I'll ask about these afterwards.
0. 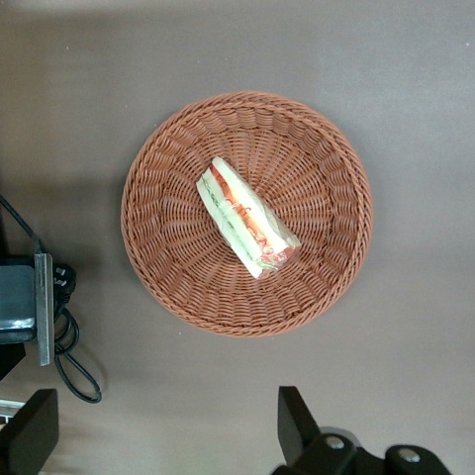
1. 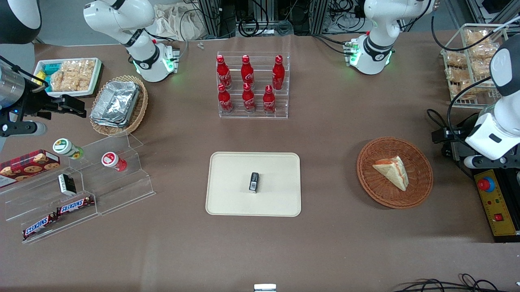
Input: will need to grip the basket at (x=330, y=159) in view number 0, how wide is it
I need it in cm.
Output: 29
